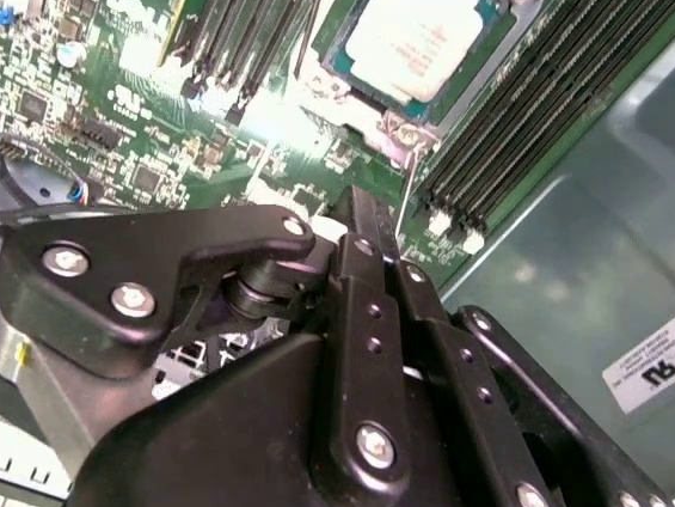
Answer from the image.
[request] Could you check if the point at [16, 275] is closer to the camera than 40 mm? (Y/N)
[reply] N.
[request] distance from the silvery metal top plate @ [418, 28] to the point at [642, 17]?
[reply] The distance is about 8.9 cm.
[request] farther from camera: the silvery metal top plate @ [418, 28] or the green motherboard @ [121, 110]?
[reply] The green motherboard is more distant.
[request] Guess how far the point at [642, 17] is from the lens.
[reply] I'd say 18.8 cm.
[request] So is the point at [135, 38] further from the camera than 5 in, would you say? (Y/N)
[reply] Y.
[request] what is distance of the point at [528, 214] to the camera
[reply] It's roughly 23.0 cm from the lens.
